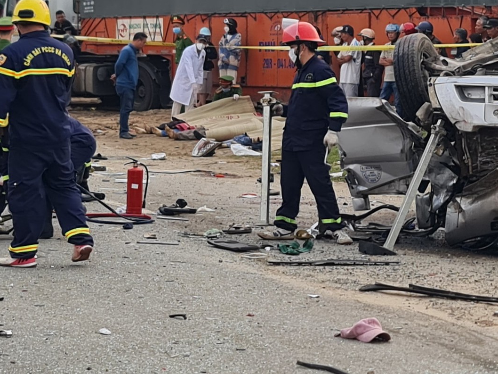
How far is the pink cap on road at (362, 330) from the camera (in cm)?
523.0
